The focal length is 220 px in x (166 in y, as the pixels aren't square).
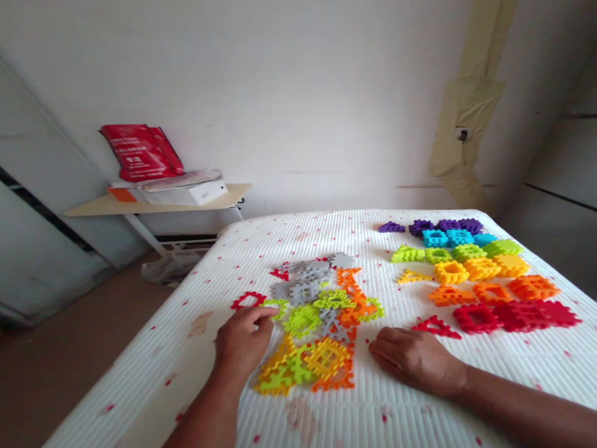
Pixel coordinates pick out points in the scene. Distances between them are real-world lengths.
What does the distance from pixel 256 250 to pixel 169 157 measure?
3.459ft

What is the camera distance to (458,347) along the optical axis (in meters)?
0.285

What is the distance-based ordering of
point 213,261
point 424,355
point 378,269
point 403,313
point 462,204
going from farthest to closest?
point 462,204
point 213,261
point 378,269
point 403,313
point 424,355

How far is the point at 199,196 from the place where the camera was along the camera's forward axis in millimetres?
1230

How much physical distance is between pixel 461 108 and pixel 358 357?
1.369 meters

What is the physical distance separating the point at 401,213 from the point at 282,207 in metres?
1.096

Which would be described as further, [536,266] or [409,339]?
[536,266]

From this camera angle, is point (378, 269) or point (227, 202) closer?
point (378, 269)

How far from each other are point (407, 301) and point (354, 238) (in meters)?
0.266

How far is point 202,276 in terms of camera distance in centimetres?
57.4

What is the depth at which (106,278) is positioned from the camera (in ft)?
5.794

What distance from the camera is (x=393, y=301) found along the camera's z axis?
1.274 feet

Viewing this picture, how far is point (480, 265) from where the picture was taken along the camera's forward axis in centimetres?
36.8

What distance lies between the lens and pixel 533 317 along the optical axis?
25.5 cm

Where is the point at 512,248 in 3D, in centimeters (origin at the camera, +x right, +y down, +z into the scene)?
(45.5, 7.0, 37.9)

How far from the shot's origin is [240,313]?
1.195 feet

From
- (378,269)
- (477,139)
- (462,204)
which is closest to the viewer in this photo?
(378,269)

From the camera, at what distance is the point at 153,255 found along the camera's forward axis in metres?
1.863

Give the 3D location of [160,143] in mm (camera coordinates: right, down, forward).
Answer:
(-698, -572, 1385)

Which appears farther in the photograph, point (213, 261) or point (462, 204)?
point (462, 204)

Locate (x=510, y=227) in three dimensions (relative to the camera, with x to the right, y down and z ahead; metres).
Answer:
(1.258, 0.024, 1.056)

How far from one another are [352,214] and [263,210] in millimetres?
924

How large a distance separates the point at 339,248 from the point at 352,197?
3.235ft
